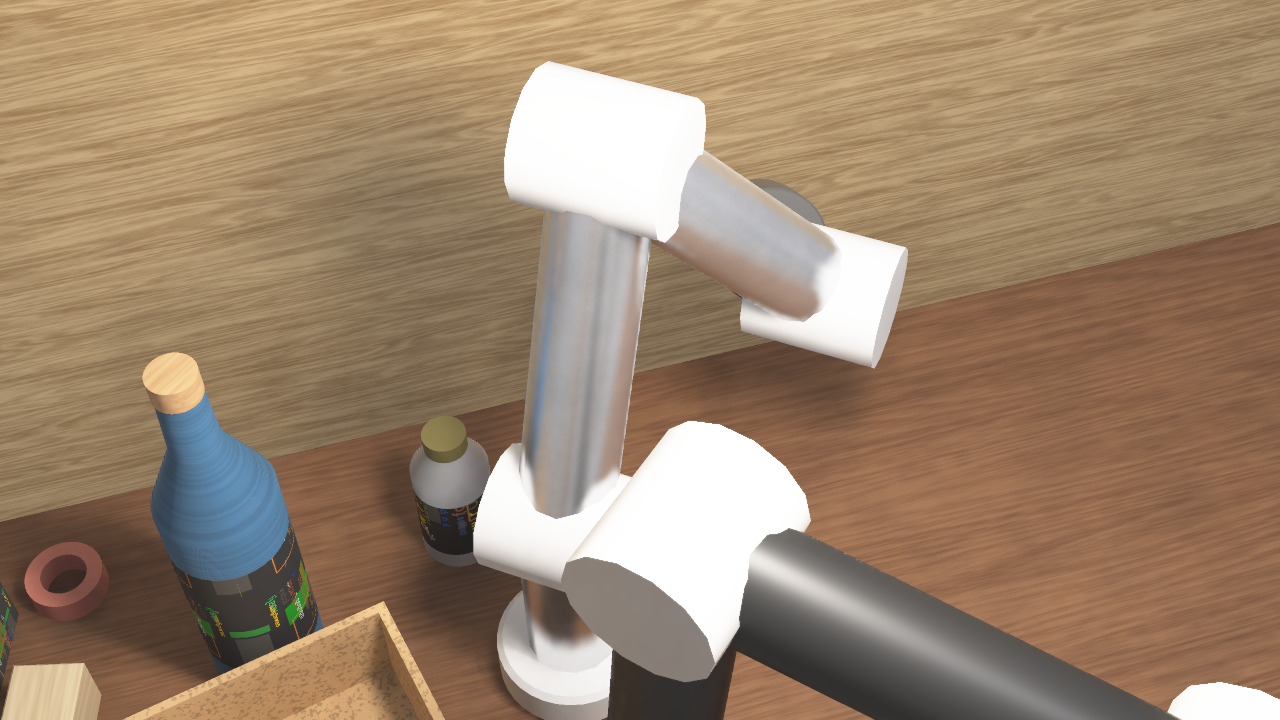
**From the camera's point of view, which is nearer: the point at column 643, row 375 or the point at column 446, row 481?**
point at column 446, row 481

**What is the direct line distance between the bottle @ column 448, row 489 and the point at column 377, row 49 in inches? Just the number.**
14.7

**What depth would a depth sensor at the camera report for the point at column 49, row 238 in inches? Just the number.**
52.3

